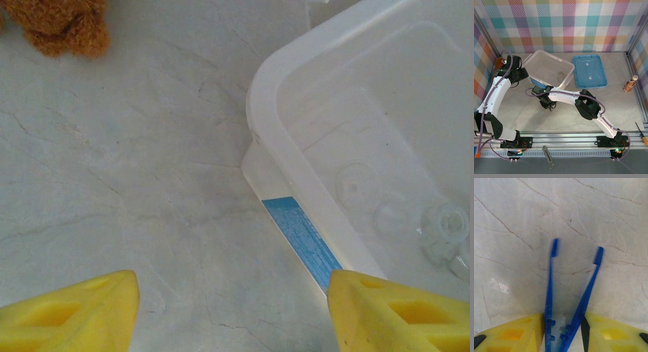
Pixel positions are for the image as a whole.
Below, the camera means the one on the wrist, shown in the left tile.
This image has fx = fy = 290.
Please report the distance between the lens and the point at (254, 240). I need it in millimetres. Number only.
298

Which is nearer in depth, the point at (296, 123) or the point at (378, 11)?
point at (378, 11)

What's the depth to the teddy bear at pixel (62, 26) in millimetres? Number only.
253

